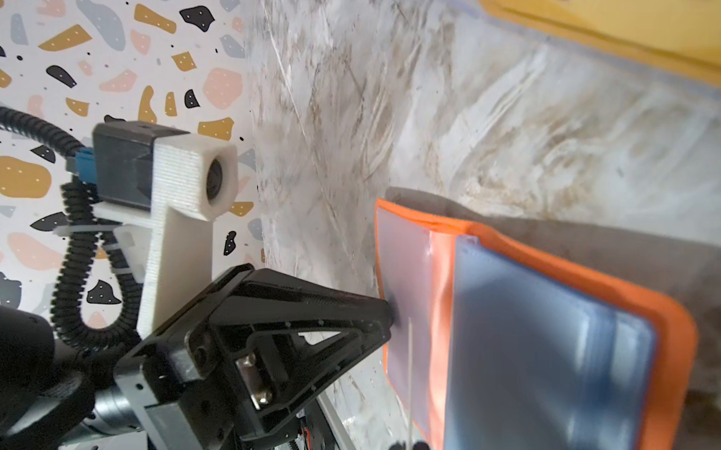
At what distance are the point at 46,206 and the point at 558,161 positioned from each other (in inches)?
27.64

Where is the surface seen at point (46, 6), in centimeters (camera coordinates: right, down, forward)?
(-39.8, -26.1, 55.1)

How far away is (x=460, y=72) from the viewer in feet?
0.424

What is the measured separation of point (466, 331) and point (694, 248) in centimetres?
6.6

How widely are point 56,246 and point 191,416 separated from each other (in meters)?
0.582

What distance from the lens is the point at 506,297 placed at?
93 millimetres

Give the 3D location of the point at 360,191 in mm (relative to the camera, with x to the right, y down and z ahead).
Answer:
(2, -19, 224)

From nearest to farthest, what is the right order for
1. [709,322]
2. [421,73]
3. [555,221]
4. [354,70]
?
[709,322], [555,221], [421,73], [354,70]

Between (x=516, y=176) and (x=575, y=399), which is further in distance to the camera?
(x=516, y=176)

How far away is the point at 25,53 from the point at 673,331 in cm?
73.0

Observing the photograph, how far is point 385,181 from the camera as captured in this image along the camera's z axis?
19.1cm

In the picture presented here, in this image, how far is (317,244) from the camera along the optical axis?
1.061 ft

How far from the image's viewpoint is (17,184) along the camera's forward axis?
573mm

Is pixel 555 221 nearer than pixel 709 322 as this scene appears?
No

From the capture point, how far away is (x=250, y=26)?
1.647ft

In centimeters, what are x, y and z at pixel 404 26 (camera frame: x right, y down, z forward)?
(2.1, -8.1, 16.2)

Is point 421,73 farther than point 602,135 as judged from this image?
Yes

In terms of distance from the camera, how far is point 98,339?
0.600 feet

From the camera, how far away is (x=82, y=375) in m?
0.184

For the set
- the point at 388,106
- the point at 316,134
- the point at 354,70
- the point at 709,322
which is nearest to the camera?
the point at 709,322

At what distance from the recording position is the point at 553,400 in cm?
7.6

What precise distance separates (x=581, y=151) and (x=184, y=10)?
0.657 metres

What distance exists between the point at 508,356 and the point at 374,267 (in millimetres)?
125
